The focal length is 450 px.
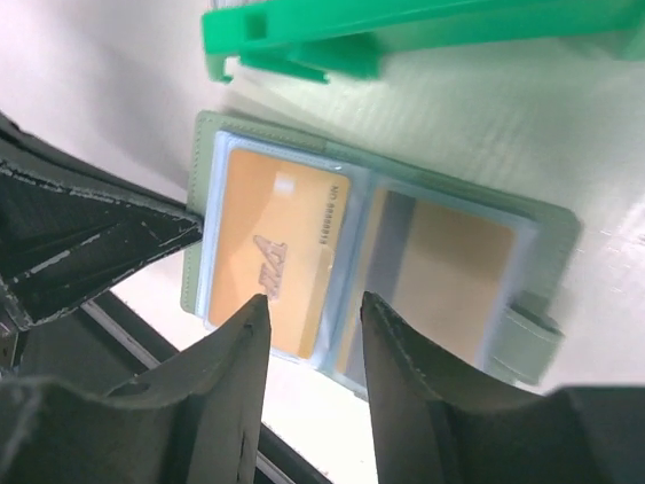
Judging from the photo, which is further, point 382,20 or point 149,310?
point 149,310

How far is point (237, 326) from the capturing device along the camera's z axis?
109 millimetres

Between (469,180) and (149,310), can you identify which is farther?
(149,310)

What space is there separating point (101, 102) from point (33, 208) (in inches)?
4.18

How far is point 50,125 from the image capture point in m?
0.27

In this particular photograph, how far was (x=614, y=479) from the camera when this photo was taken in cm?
2.9

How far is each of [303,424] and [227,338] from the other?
0.14m

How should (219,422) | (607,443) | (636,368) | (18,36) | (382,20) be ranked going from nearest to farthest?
1. (607,443)
2. (219,422)
3. (382,20)
4. (636,368)
5. (18,36)

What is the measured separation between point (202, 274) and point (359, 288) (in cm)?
8.6

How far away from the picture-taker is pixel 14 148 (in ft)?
0.51

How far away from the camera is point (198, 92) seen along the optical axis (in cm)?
21.5

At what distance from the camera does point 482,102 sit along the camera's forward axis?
0.16 metres

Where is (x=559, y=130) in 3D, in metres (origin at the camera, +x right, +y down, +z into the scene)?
(0.080, -0.038, 0.150)

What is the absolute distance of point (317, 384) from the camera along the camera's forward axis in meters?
0.21

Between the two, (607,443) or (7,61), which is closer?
(607,443)

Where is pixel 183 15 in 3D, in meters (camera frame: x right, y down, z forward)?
(-0.065, -0.107, 0.211)

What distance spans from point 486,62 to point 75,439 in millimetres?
164

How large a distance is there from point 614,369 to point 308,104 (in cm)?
15.4

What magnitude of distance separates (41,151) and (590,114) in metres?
0.19

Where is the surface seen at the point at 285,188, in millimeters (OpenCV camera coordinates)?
(-15, -22, 188)

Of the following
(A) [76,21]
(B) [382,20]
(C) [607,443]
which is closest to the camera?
(C) [607,443]

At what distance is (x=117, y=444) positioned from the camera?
44mm

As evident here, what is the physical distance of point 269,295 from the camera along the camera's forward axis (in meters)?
0.20
